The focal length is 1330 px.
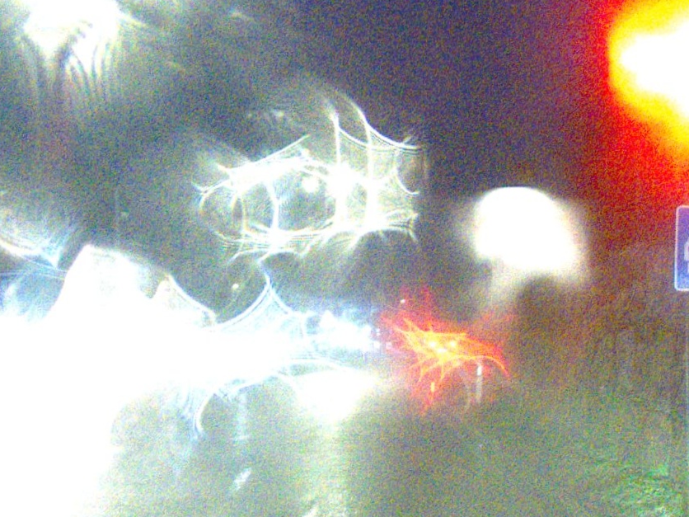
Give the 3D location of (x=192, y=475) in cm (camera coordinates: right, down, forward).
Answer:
(-171, 233, 1497)

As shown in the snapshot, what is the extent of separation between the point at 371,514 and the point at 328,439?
5898 centimetres

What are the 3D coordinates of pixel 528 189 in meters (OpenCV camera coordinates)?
(3.39, -1.21, 24.43)

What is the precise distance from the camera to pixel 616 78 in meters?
9.81

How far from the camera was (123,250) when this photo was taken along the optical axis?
33976 mm

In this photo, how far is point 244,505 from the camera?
12.5 m

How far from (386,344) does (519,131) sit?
46685 mm

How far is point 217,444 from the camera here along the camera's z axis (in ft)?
62.5

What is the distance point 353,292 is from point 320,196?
5.10 meters

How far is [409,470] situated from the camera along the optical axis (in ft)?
52.3

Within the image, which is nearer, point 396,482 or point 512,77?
point 396,482

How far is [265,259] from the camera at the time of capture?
70656 mm

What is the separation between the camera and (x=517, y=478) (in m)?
14.7

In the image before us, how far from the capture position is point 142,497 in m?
12.7

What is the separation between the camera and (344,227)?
70.8 meters

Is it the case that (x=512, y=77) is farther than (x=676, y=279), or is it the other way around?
(x=512, y=77)

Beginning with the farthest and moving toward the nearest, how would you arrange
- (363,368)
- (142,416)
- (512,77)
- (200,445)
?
(363,368)
(142,416)
(512,77)
(200,445)

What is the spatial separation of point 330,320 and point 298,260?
3.49 metres

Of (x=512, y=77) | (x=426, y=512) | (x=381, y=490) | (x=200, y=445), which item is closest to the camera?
(x=426, y=512)

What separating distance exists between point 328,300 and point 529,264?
46.5 metres

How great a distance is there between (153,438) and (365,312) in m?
50.0

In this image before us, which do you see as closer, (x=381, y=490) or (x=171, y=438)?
(x=381, y=490)

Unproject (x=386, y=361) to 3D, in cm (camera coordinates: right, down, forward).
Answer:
(221, 522, 7042)
